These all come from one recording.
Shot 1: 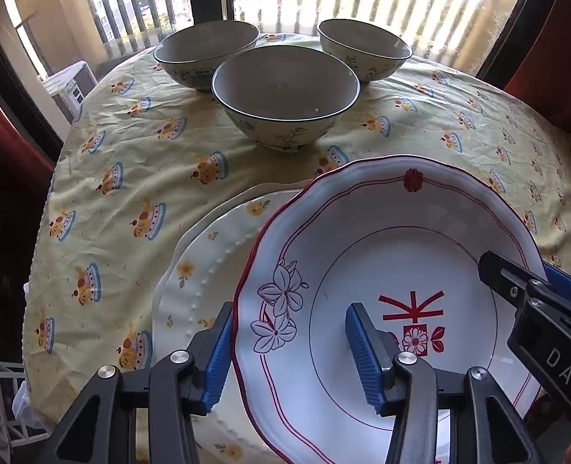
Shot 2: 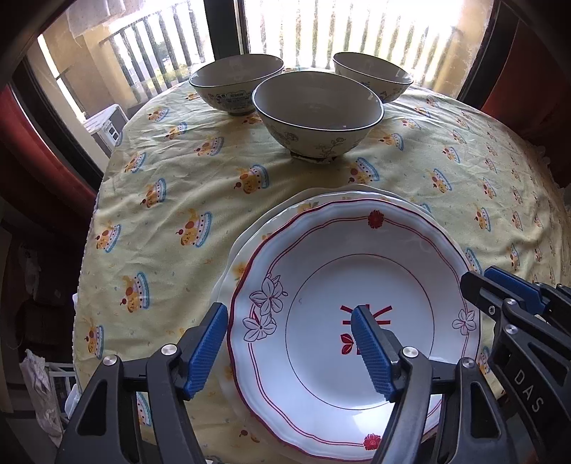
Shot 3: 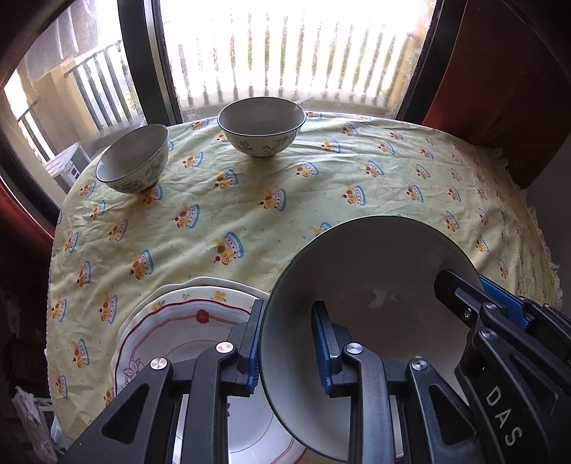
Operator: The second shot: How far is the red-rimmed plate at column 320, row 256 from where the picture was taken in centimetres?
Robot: 14.8
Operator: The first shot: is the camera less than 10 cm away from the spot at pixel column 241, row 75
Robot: nope
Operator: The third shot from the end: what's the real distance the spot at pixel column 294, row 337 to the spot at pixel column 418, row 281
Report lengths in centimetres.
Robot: 7.3
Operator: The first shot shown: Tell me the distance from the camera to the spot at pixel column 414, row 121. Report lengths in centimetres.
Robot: 28.0
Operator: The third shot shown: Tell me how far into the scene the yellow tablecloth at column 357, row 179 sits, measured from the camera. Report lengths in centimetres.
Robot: 31.4
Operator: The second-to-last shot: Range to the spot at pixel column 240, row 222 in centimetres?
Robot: 19.6
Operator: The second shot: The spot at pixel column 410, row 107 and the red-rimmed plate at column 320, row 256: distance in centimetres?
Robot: 35.2
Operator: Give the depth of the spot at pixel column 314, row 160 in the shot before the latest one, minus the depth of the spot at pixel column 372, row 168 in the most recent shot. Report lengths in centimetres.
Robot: -11.1
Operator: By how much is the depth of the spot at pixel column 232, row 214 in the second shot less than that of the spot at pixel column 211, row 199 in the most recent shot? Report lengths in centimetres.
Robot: 7.9
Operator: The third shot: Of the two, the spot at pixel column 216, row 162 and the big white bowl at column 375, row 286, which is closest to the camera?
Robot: big white bowl at column 375, row 286
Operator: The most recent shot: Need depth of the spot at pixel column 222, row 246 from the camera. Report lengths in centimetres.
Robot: 24.5
